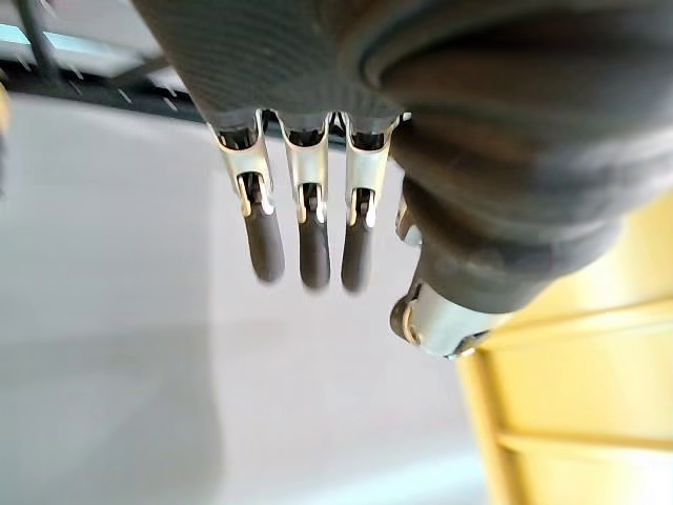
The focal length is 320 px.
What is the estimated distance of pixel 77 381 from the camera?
525mm

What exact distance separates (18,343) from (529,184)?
0.73 m

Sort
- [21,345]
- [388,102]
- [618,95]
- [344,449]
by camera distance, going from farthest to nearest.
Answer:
[344,449], [21,345], [388,102], [618,95]

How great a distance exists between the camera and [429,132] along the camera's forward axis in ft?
0.21

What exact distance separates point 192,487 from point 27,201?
594 mm

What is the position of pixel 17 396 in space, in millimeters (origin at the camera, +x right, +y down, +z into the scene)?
(-507, 206, 483)

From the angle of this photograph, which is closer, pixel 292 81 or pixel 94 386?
pixel 292 81

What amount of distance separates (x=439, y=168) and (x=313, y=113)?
35 mm

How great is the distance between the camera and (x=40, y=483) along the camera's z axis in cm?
46.3

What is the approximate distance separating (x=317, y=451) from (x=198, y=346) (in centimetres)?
31.8

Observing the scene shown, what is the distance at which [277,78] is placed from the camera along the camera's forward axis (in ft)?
0.22

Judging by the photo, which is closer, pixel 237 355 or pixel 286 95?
pixel 286 95

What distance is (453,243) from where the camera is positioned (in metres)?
0.08

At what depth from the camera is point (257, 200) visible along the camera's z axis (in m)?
0.13

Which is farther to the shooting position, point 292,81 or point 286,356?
point 286,356

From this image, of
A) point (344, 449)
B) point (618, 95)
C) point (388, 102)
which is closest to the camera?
point (618, 95)

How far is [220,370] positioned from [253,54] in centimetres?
65.8

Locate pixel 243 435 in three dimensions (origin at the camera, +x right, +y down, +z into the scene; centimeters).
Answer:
(-19.2, 32.7, 60.2)

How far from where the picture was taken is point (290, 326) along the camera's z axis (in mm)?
702

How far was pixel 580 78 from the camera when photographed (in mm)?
42

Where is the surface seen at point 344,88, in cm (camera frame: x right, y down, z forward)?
(0.0, -3.7, 6.8)

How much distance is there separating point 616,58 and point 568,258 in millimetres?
39

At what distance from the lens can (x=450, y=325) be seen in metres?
0.10
